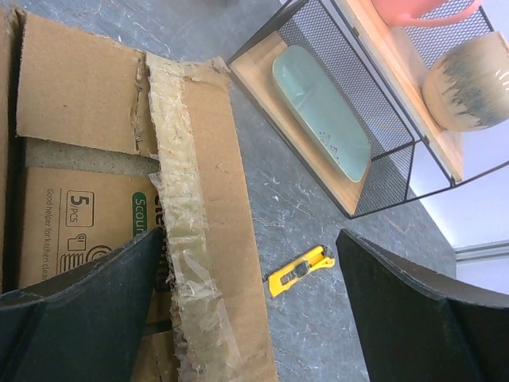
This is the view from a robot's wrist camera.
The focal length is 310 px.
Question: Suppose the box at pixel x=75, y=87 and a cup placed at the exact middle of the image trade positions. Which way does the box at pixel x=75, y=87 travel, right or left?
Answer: right

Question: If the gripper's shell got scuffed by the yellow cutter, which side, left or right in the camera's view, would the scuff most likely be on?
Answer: right

